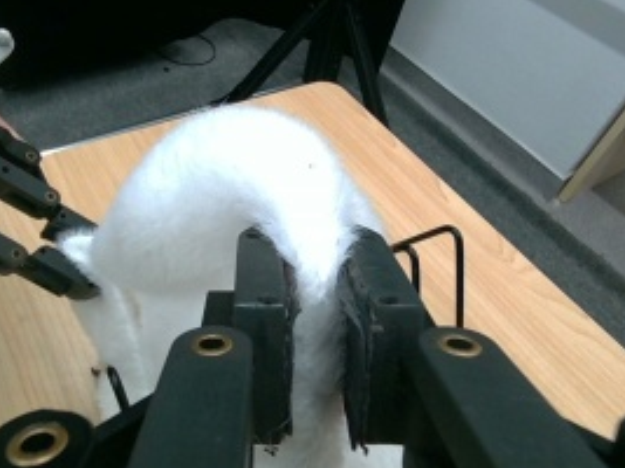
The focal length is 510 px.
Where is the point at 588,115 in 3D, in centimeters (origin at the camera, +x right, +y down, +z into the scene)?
(67.5, -29.1, 131.4)

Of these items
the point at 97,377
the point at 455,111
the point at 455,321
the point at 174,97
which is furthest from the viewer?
the point at 455,111

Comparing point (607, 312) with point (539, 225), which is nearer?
point (607, 312)

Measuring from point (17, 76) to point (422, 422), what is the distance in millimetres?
1537

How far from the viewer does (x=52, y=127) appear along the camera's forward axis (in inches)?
51.33

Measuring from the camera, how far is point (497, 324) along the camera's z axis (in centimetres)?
42.3

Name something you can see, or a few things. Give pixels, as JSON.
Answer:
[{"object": "hat", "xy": [225, 186]}]

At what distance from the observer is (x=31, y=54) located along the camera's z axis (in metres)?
1.270

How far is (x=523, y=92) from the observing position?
1421 mm

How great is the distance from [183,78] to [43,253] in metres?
1.442

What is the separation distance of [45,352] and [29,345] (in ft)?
0.043

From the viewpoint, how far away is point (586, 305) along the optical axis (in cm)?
126.4

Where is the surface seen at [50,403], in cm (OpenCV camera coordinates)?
(-16.9, 11.0, 31.3)

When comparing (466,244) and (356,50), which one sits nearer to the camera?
(466,244)

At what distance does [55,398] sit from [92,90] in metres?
1.328

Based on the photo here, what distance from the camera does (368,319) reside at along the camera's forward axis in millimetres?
79

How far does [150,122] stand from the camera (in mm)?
1400

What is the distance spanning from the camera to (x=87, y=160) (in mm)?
457
